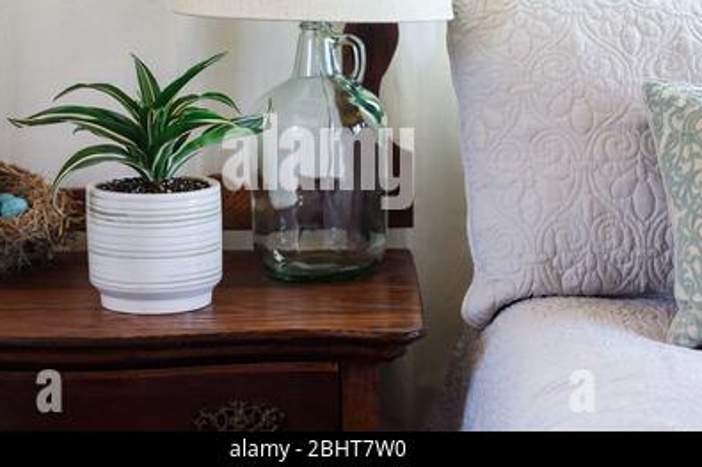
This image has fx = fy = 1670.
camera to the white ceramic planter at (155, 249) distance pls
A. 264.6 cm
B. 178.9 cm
B
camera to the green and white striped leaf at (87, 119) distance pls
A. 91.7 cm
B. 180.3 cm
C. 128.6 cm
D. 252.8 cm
B
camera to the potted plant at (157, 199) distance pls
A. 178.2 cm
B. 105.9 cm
A
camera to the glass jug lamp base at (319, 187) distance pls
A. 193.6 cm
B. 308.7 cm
A
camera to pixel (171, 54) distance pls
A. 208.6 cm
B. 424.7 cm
A
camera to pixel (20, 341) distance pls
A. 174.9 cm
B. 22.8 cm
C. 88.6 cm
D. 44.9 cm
A
